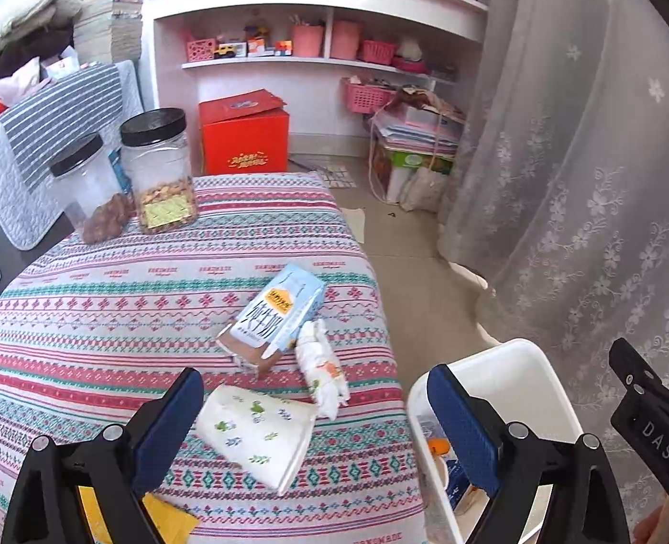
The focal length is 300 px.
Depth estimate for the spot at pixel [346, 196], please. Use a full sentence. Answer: From the viewpoint of this photo, the spot at pixel [346, 196] is 99.1 cm away.
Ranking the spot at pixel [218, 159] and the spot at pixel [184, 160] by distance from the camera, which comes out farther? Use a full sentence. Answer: Between the spot at pixel [218, 159] and the spot at pixel [184, 160], the one lying at greater depth is the spot at pixel [218, 159].
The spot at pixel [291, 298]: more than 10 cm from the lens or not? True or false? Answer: true
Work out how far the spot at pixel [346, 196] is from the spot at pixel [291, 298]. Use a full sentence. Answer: The direct distance between the spot at pixel [346, 196] and the spot at pixel [291, 298] works out to 75.8 cm.
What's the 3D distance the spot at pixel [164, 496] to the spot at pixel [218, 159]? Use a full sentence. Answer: The 3D distance between the spot at pixel [164, 496] and the spot at pixel [218, 159] comes to 82.9 cm.
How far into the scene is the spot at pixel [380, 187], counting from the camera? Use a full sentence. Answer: The range from the camera to the spot at pixel [380, 187] is 102.1 cm.
